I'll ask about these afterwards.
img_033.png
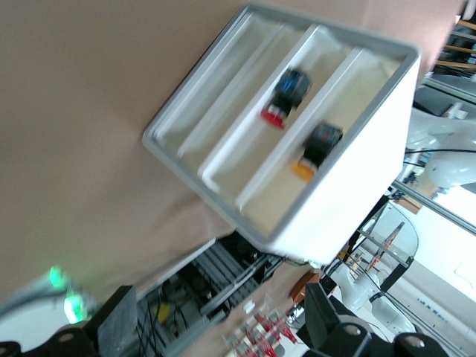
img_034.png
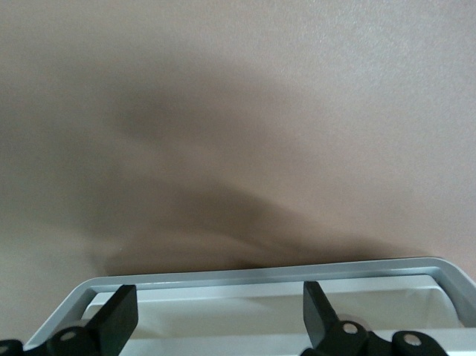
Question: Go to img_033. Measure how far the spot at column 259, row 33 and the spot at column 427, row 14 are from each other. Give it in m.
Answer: 0.840

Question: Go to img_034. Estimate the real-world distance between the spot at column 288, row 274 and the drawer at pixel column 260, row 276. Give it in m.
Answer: 0.021

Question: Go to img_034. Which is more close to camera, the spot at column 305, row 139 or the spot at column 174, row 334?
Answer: spot at column 305, row 139

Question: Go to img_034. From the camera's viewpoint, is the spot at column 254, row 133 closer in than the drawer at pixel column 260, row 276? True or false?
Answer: true

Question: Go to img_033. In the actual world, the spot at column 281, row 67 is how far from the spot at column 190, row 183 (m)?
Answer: 0.196

